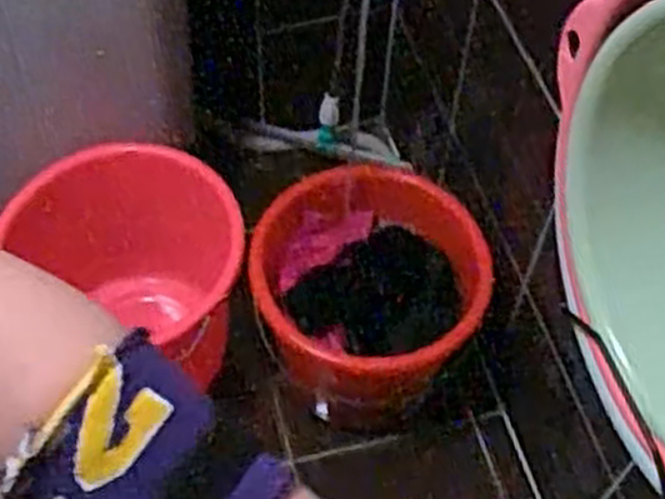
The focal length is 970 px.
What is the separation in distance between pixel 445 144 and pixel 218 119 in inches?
18.68

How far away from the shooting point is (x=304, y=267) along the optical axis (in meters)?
1.574

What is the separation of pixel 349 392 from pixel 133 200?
437mm

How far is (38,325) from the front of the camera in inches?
15.24

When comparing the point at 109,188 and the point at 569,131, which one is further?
the point at 109,188

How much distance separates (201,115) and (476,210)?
54.9cm

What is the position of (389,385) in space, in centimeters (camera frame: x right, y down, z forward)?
(8.4, 20.3, 145.0)

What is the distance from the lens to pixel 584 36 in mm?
701

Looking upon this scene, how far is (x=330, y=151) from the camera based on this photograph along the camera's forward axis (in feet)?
6.277

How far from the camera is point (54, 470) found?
36.7 cm

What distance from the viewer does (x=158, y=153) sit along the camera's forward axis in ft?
4.834

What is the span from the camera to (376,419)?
145.9 cm

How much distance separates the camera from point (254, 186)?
1.960 metres

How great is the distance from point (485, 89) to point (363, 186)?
242 millimetres

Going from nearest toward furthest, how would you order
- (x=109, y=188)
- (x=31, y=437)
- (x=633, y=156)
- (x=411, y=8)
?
(x=31, y=437) → (x=633, y=156) → (x=109, y=188) → (x=411, y=8)

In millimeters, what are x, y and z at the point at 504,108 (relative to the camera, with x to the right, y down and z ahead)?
(264, -218, 1526)

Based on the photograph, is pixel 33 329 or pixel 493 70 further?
pixel 493 70

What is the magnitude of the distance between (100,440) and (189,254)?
3.616ft

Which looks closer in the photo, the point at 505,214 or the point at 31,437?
the point at 31,437

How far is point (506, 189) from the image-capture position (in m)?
1.614

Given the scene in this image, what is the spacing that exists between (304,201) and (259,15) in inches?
13.53

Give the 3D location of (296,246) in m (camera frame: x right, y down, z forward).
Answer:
(-0.059, -0.004, 1.579)

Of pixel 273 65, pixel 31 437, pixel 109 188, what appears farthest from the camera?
pixel 273 65
